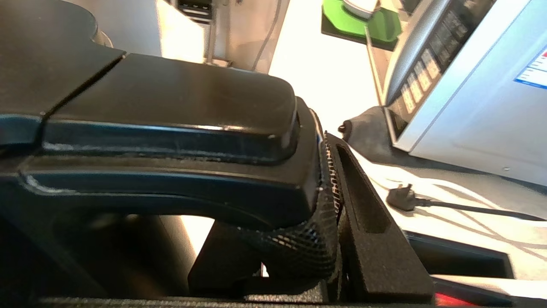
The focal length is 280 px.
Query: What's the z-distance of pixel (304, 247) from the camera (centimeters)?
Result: 6.2 centimeters
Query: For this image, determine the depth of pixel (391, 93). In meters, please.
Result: 0.468 meters
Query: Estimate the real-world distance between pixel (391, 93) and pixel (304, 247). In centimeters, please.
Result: 46.6 centimeters
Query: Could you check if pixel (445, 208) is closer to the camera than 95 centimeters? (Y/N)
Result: Y
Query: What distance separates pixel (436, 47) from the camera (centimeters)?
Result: 36.5 centimeters
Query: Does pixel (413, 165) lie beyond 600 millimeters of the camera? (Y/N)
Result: N
